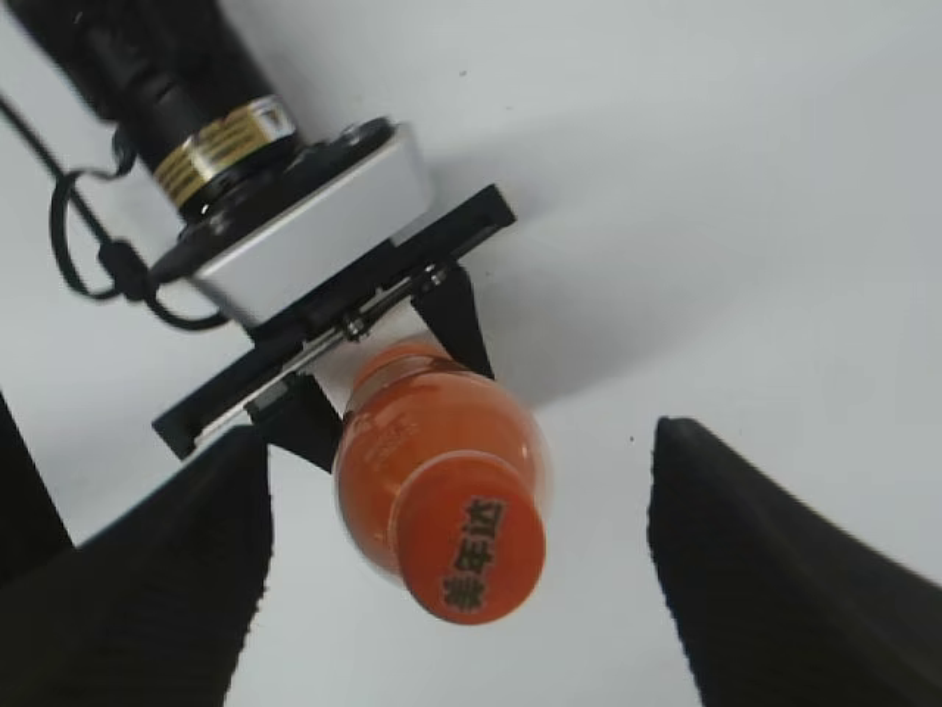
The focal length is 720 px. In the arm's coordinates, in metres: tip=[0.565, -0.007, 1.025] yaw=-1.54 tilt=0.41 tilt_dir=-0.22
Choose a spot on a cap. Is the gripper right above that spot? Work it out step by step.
Cap: at (471, 538)
Going straight down, the gripper lands at: (458, 459)
Gap right in the image ≈ 0.002 m
Gap up in the image ≈ -0.013 m
Image right, in the arm's axes = (cos(yaw), sin(yaw)) = (cos(-1.54), sin(-1.54)) = (0.031, -1.000)
Image up, in the arm's axes = (-sin(yaw), cos(yaw)) = (1.000, 0.031)
Move = gap right × image right + gap up × image up = 0.002 × (0.031, -1.000) + (-0.013) × (1.000, 0.031) = (-0.013, -0.002) m
Goal = tip + move = (0.565, -0.007) + (-0.013, -0.002) = (0.552, -0.009) m
Length of the move = √((-0.013)² + (-0.002)²) = 0.013 m
Lined up (within 0.02 m)? 0.013 < 0.02, so yes
